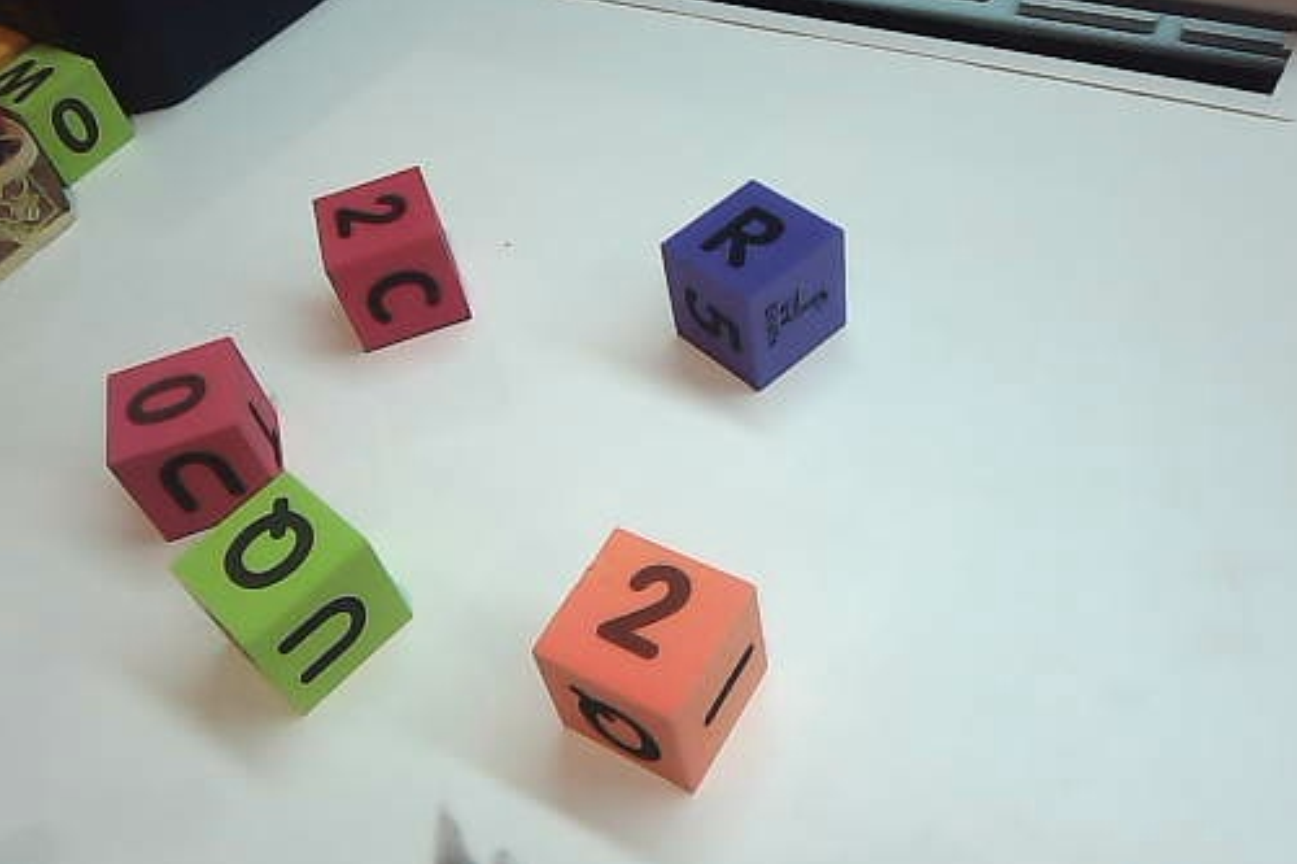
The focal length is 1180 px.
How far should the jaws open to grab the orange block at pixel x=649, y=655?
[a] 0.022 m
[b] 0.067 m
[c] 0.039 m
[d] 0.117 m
b
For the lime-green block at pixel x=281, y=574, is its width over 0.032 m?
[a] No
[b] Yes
b
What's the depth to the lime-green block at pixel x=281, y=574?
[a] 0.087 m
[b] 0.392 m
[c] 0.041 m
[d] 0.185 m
b
